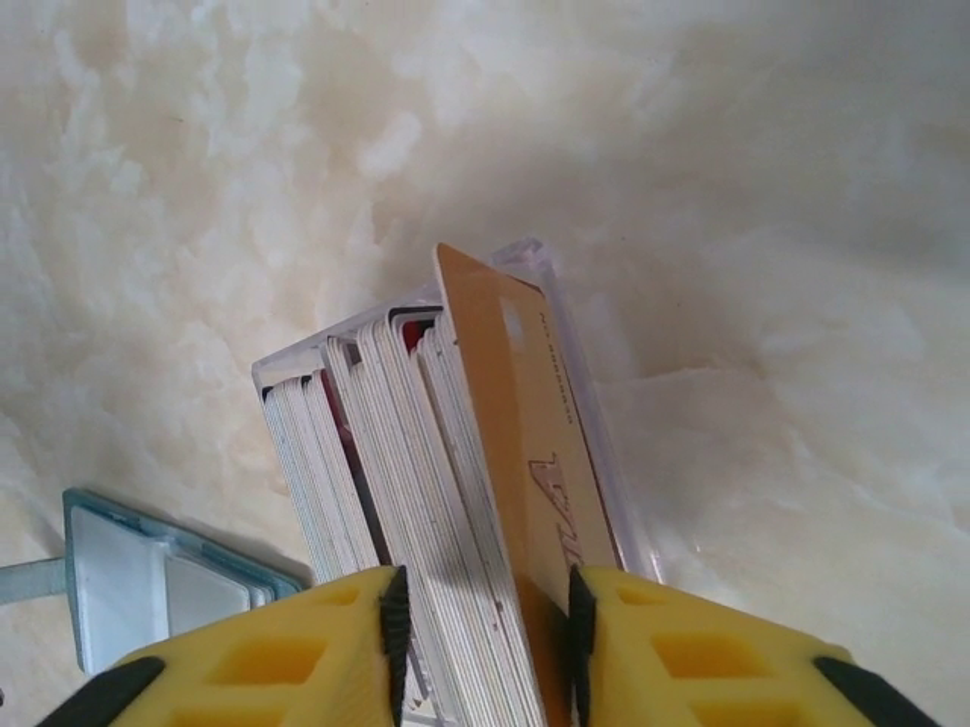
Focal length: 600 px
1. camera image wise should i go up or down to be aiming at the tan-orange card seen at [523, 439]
up
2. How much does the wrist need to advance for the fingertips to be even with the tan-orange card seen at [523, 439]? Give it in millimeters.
roughly 17 mm
